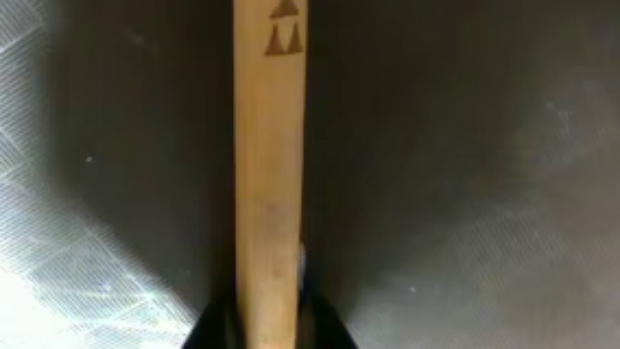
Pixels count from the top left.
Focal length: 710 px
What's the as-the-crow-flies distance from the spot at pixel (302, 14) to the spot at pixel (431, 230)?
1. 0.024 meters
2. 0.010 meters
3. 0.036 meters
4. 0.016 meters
3. 0.036 meters
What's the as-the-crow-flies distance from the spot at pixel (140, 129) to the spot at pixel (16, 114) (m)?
0.015 meters
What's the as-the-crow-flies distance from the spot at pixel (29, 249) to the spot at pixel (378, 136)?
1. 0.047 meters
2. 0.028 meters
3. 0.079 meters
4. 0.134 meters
1. 0.047 meters
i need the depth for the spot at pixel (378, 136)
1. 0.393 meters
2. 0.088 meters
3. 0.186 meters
2. 0.088 meters
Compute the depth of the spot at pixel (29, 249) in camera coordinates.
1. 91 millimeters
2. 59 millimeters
1. 91 millimeters
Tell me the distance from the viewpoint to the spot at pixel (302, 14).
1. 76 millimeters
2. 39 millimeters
1. 76 millimeters
